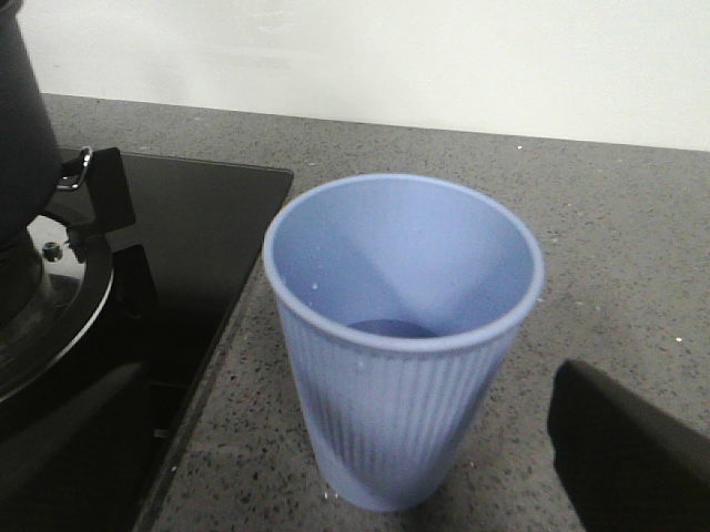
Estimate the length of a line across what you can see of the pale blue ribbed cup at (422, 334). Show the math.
Physical size ≈ 10.6 cm
Edge pixels: (380, 174), (455, 458)
Apparent size = √((455 - 380)² + (458 - 174)²) = 294 px
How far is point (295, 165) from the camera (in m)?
0.411
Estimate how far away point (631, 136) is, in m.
0.462
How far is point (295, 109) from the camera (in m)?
0.470
